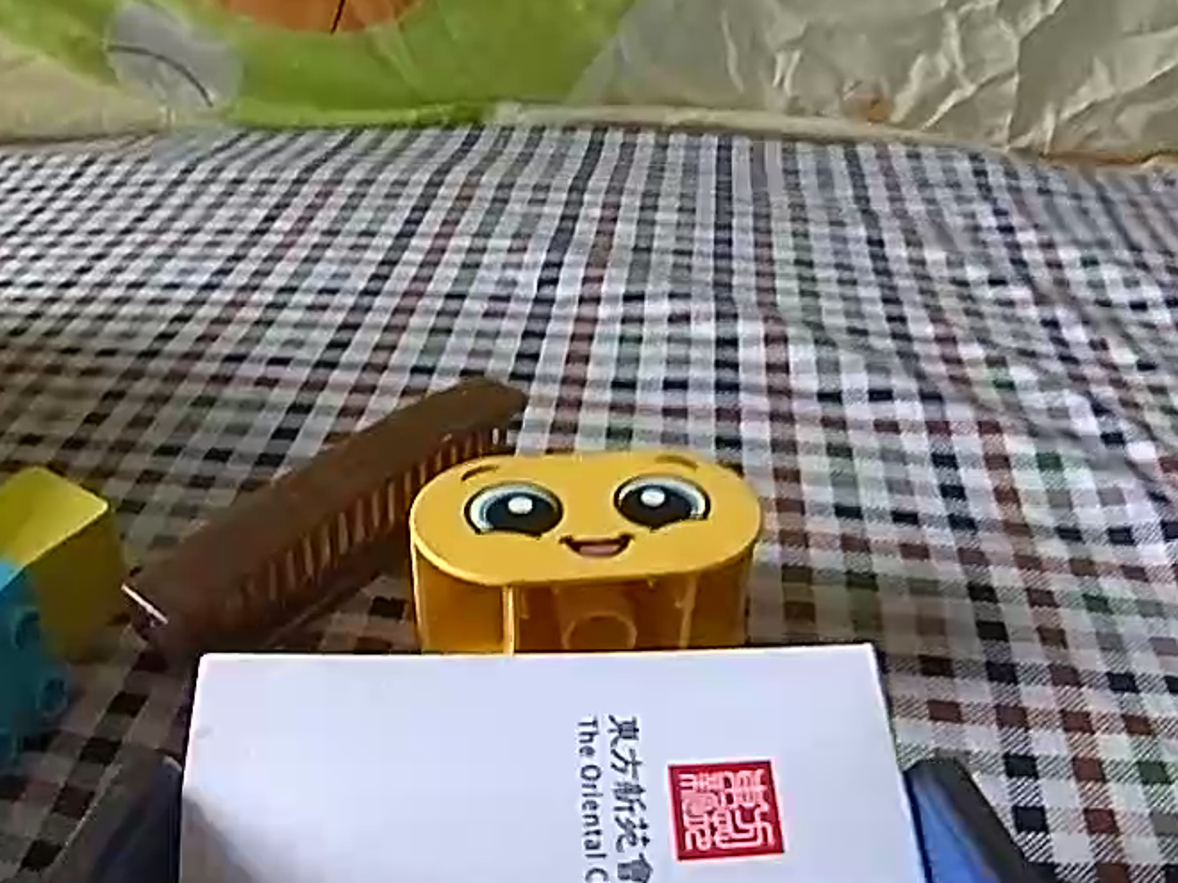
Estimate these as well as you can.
Measured across, the brown comb at pixel (302, 543) comes to 27 mm.
The brown comb at pixel (302, 543) appears at a camera distance of 201 mm.
Straight-line distance, the yellow smiley block at pixel (570, 550) to the white box at pixel (548, 857): 85 mm.
Checking the white box at pixel (548, 857) against the yellow smiley block at pixel (570, 550), the farther from the camera turns out to be the yellow smiley block.
